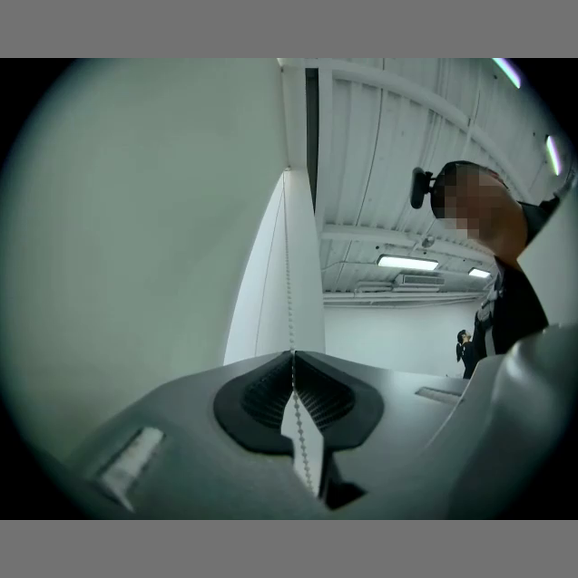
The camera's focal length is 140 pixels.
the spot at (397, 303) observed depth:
246 cm
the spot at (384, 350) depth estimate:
220 cm
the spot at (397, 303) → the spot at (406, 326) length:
53 cm
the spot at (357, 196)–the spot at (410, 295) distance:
220 cm
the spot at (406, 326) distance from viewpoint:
231 cm
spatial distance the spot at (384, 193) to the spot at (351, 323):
225 cm
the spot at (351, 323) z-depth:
254 cm
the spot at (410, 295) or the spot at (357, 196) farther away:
the spot at (410, 295)
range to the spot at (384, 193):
115 cm
